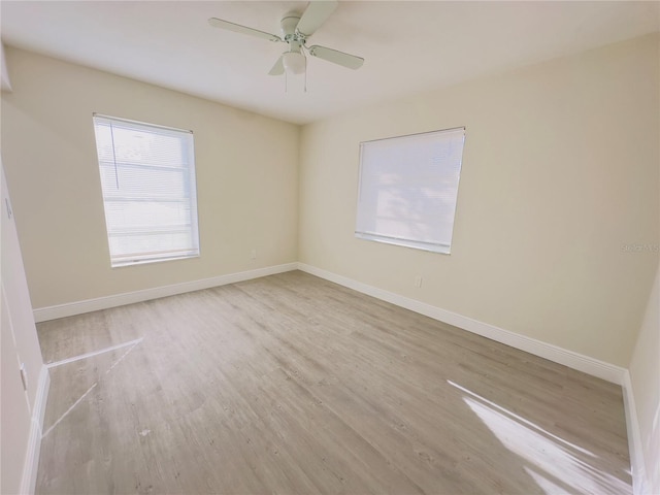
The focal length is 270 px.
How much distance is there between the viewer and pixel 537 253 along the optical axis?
231cm

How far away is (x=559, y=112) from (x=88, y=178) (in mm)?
4348

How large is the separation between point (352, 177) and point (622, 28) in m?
2.60

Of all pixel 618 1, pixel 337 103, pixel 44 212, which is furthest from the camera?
pixel 337 103

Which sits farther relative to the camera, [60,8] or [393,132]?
[393,132]

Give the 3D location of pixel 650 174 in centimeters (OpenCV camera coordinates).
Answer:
(218, -49, 181)

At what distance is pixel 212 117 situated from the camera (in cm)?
346

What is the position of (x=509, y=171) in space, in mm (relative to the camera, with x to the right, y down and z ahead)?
(1620, -682, 2402)

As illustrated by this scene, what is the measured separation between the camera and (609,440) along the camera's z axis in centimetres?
154

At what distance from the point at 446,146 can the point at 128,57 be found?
3085mm

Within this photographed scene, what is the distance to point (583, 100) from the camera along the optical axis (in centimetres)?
202

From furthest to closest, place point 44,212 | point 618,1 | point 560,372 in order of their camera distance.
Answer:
point 44,212, point 560,372, point 618,1

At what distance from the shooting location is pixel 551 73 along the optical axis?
2129mm

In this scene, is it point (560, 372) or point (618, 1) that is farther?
point (560, 372)

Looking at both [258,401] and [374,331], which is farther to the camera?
[374,331]

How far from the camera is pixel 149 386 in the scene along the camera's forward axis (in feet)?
6.06

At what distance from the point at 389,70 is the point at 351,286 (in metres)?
2.67

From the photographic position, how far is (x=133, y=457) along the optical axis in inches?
53.2

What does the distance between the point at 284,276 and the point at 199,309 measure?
1.57 metres

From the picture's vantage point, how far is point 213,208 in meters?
3.67

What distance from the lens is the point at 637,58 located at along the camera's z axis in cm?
181

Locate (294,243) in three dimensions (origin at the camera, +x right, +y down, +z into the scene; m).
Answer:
(-0.64, -0.06, 4.79)

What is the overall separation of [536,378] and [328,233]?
2969 mm
